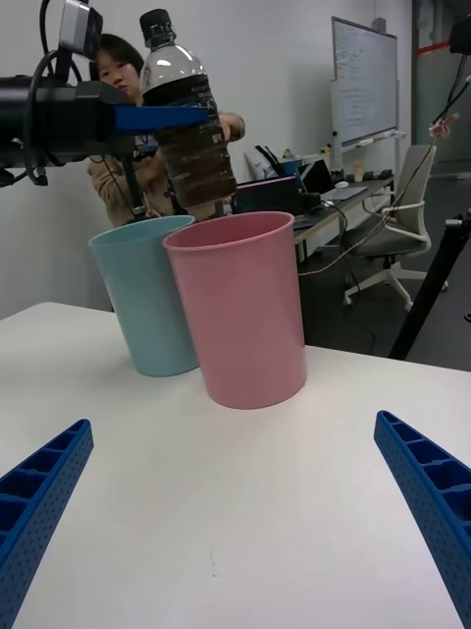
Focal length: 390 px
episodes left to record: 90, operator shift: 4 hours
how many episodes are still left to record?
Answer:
there are 90 episodes left to record.
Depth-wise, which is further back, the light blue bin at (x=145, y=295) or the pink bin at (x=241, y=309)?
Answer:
light blue bin
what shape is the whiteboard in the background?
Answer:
rectangular
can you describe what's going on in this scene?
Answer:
a robot arm is holding a plastic bottle of dark liquid above two bins, one pink and one light blue, on a white table. a person is behind the table, and further back there's a desk with laptops, an office chair and a whiteboard. blue gripper fingers show at the bottom edges of the view.
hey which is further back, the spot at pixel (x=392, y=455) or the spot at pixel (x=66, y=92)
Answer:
spot at pixel (x=66, y=92)
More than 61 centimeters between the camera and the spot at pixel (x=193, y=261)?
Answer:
no
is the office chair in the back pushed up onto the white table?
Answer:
no, it's on the floor
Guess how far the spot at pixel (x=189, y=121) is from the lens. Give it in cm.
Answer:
40.4
